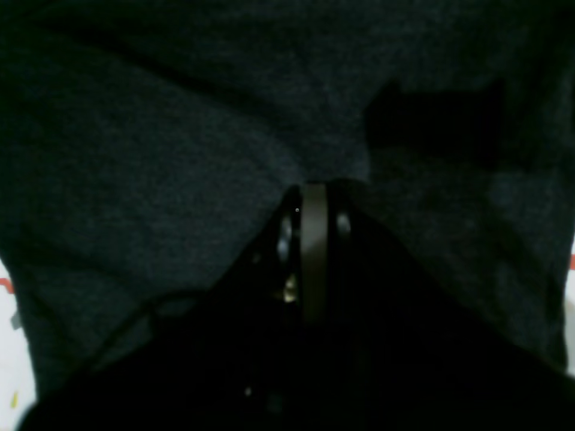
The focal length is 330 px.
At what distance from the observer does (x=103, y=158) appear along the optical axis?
0.137 metres

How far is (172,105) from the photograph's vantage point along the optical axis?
0.133 metres

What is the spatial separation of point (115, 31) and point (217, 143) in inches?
2.38

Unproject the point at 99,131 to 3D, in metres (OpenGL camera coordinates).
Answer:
(-0.073, 0.033, -0.138)

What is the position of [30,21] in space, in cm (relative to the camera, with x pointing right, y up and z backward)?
(-10.3, 7.8, -14.2)

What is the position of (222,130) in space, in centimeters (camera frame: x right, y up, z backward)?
(-2.4, 3.3, -13.0)

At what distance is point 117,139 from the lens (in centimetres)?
13.6

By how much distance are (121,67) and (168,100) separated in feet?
0.080

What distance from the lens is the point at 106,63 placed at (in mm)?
139

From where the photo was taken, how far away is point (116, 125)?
13.7cm

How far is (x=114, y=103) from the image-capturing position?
137 mm

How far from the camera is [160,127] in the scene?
13.3cm

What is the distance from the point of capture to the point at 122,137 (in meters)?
0.136

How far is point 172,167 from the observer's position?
0.435 feet
